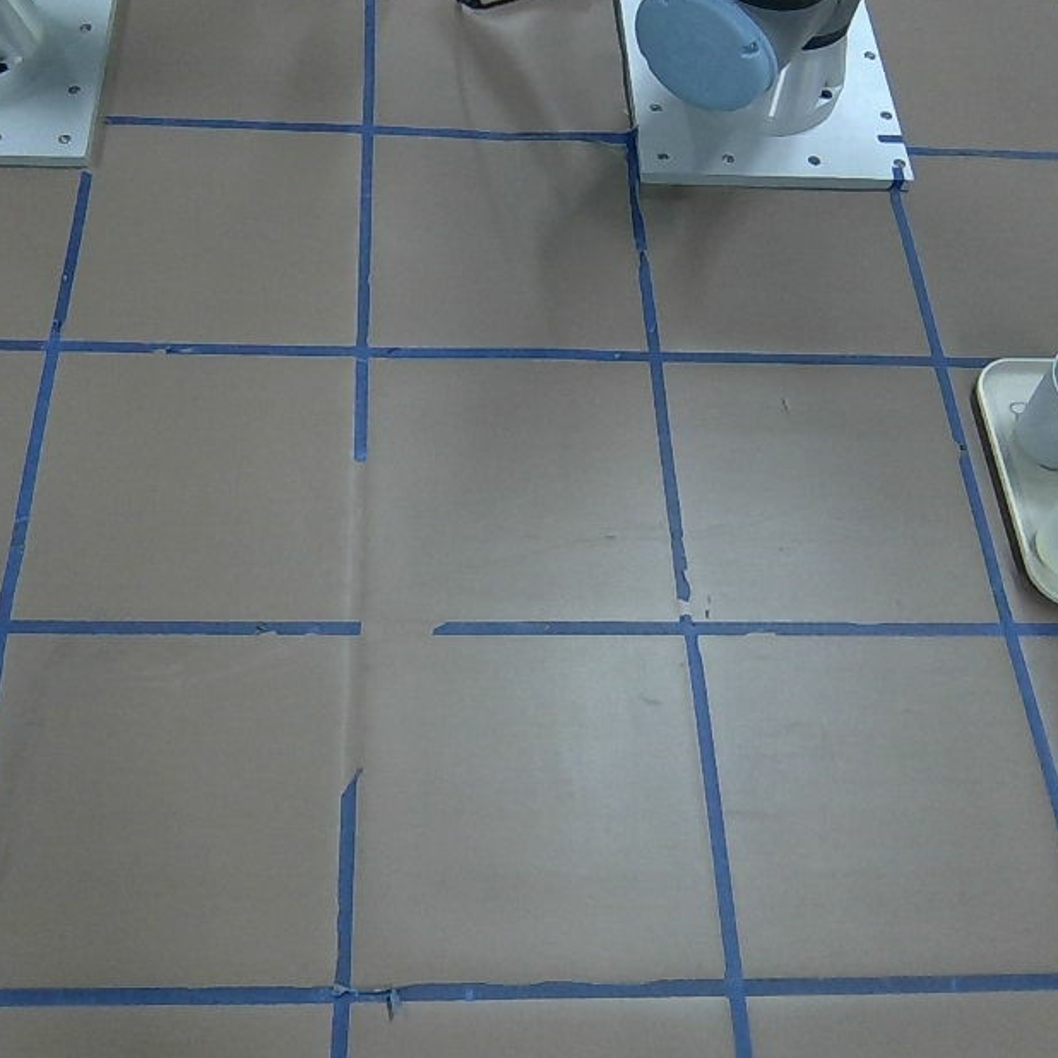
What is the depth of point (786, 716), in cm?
83.6
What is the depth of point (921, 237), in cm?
105.2
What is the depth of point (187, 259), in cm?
101.0
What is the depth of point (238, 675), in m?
0.831
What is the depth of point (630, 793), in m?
0.804
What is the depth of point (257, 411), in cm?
93.9
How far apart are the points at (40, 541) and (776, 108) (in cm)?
73.3
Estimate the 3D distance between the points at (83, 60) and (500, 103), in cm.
38.7
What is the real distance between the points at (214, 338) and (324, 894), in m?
0.445
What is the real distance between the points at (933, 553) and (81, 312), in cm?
69.9
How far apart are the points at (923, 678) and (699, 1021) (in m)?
0.291
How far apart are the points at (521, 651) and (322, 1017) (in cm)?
26.7
